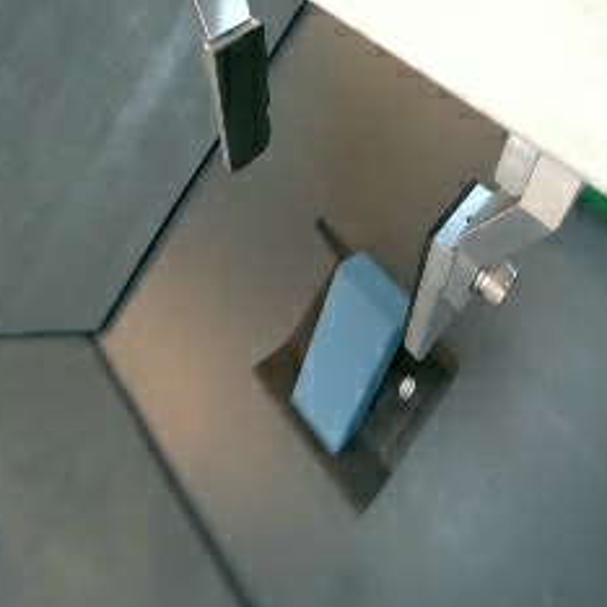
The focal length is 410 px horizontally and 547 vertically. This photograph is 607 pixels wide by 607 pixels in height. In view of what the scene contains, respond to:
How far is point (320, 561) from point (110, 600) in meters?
0.167

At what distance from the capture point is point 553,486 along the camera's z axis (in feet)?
0.922

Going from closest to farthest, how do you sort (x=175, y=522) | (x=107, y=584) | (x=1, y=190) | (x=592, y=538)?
(x=592, y=538) → (x=107, y=584) → (x=175, y=522) → (x=1, y=190)

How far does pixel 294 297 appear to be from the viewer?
368 millimetres

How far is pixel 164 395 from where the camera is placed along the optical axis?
15.73 inches

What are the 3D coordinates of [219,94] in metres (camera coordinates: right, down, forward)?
(-0.030, -0.056, 0.144)

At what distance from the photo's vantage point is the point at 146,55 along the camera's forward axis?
0.385 m

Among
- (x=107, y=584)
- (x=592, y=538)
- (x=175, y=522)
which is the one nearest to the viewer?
(x=592, y=538)

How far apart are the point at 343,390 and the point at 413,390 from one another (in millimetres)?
64

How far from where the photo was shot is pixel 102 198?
0.404 m

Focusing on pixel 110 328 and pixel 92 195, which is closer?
pixel 92 195

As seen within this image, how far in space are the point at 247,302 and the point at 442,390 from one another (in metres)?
0.183

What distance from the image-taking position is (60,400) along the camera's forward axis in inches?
15.49

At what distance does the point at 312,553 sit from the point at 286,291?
169 mm

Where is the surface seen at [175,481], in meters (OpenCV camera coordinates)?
(-0.122, 0.126, 0.382)

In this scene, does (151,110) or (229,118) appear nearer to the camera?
(229,118)

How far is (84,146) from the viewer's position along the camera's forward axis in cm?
39.0

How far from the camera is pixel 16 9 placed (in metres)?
0.356

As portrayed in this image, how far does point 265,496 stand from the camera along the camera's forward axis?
1.149ft

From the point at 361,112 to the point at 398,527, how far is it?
27.1 centimetres

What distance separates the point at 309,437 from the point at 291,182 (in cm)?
18.1

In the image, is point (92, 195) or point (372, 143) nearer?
point (372, 143)

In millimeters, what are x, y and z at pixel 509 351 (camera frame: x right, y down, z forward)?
(156, 27, 303)
